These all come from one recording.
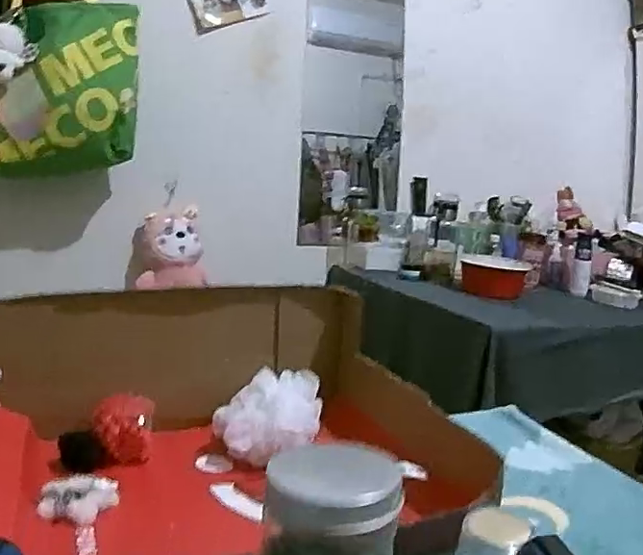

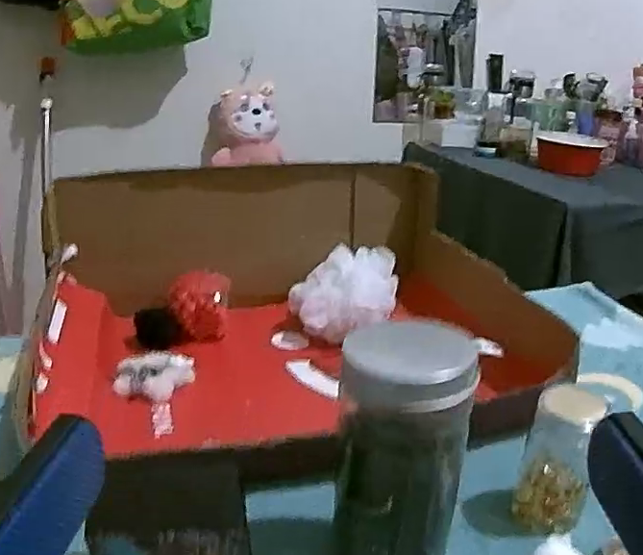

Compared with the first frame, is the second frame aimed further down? yes
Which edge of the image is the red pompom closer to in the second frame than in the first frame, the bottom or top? top
